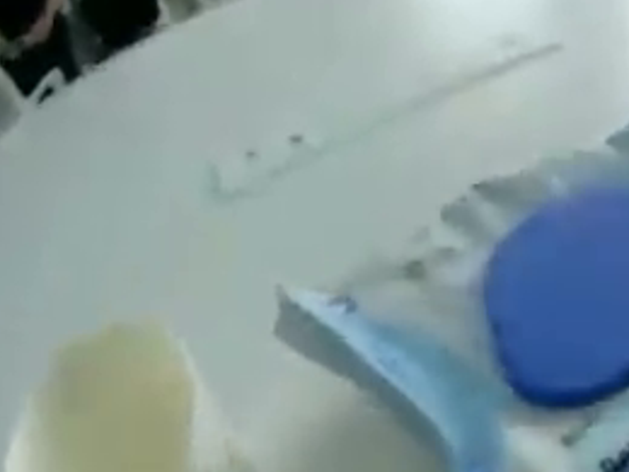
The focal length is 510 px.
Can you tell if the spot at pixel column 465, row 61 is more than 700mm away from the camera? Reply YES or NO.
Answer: NO
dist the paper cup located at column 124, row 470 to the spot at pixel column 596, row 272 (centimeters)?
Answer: 15.5cm
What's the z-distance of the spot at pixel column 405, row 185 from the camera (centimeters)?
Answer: 27.5cm
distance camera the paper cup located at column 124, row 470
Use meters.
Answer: 0.116m
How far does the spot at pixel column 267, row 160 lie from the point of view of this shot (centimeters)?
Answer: 34.0cm
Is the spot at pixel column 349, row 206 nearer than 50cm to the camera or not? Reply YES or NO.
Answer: YES
